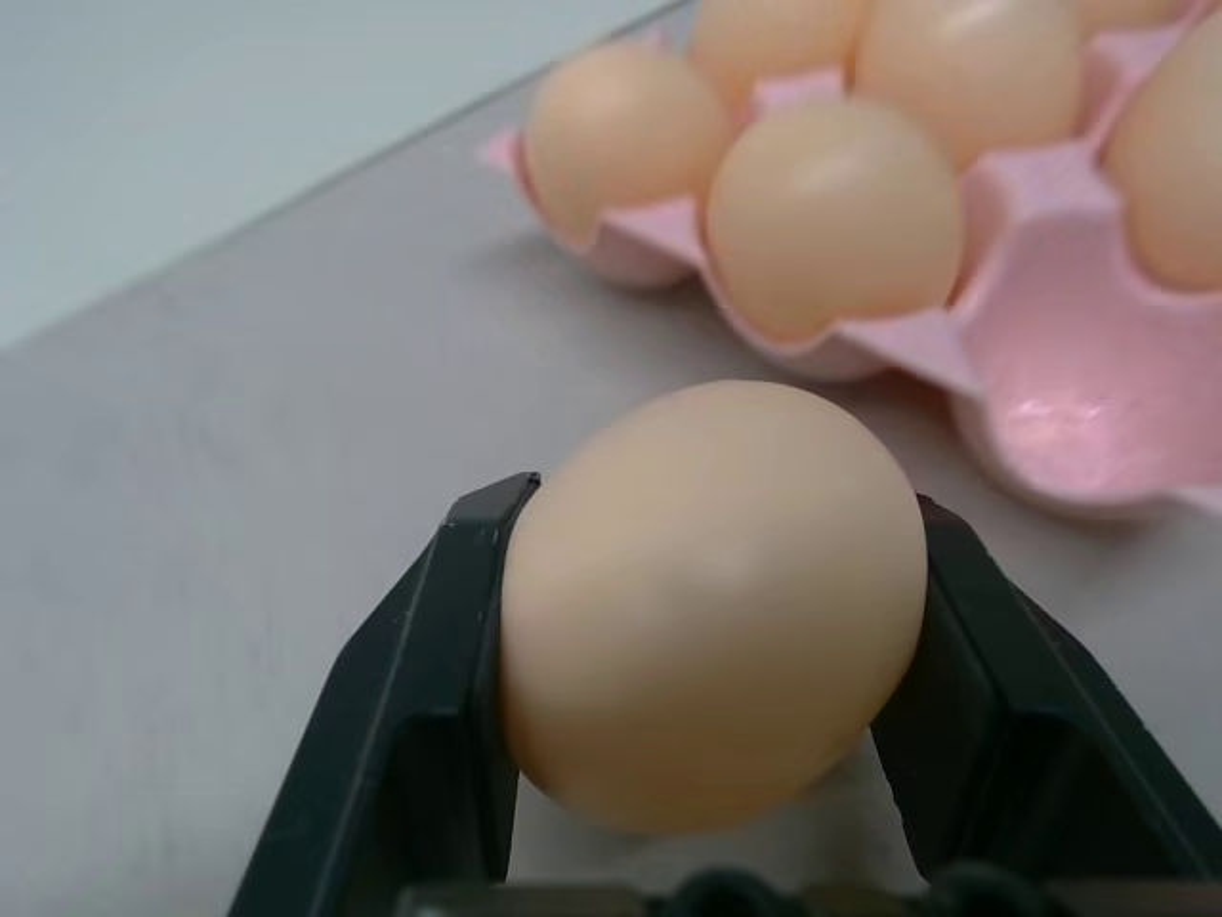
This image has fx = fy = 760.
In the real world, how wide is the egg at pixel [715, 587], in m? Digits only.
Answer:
0.039
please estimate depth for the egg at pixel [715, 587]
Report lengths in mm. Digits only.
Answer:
63
